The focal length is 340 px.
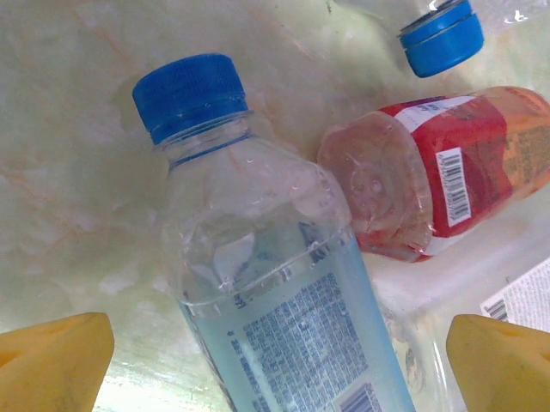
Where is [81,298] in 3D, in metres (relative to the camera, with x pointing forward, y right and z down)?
(0.115, -0.067, 0.032)

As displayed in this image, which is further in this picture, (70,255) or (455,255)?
(455,255)

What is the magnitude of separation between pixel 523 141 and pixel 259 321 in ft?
0.400

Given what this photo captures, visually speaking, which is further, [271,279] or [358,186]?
[358,186]

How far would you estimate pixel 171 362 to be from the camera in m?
0.129

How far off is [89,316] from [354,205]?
0.102m

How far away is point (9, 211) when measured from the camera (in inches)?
4.17

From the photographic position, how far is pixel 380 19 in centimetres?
17.2

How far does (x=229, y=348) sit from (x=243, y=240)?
0.092 ft

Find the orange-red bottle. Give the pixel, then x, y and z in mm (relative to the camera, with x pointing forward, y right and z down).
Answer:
(447, 184), at (111, 57, -7)

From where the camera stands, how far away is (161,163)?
12.6 centimetres

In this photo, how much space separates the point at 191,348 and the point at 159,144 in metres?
0.081

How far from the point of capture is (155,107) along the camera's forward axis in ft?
0.307

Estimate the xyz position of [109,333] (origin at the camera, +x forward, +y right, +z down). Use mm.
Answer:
(92, -46, 35)

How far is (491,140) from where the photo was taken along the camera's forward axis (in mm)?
121

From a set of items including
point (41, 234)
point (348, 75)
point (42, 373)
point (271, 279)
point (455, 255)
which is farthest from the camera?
point (348, 75)

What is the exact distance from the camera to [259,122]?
14.3 centimetres

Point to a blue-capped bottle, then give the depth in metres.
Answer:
(284,292), 0.088 metres

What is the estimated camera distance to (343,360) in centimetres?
9.5
